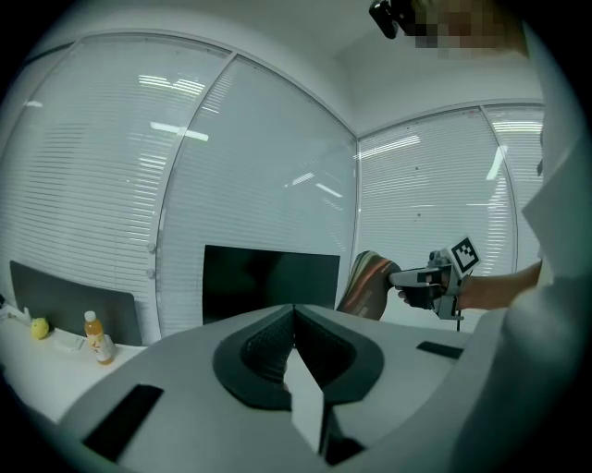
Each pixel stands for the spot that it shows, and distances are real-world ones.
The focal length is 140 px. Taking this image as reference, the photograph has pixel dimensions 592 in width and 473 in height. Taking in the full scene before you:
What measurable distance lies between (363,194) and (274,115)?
92.5 centimetres

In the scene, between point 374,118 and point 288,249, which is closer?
point 288,249

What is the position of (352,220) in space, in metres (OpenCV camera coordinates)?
(0.500, -0.142, 1.124)

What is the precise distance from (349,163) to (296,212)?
782 mm

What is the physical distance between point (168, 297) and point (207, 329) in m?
0.569

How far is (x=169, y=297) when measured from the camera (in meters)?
0.401

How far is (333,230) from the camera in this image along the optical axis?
3.154 ft

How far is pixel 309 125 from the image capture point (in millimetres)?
811

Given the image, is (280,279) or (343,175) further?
(343,175)

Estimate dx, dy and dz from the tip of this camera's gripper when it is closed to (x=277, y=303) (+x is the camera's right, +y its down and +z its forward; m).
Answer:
(-0.070, 0.196, 0.381)

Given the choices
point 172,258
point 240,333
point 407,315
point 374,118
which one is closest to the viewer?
point 240,333

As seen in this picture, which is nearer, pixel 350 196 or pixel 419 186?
pixel 419 186

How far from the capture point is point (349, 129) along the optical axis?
110.1cm

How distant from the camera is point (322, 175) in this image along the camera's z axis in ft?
2.907

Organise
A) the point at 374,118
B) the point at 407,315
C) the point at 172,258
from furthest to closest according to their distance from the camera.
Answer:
1. the point at 374,118
2. the point at 407,315
3. the point at 172,258

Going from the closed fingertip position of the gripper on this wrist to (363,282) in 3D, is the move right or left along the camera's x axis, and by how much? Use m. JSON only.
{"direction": "right", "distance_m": 0.122}

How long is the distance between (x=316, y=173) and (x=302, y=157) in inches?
5.43

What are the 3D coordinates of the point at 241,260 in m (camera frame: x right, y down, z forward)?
(-0.166, 0.074, 0.429)

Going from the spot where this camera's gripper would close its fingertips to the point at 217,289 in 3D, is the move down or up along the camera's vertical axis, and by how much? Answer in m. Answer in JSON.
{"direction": "down", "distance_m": 0.109}

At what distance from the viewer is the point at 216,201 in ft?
1.688

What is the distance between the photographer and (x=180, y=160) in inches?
16.30

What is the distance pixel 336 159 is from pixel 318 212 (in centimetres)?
49.9

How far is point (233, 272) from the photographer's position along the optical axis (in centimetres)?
41.3

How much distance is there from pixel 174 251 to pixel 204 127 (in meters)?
0.537

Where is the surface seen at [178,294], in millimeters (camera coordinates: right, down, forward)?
(-442, 219, 421)

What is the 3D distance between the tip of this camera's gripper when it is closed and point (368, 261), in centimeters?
20.5

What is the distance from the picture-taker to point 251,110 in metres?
0.567
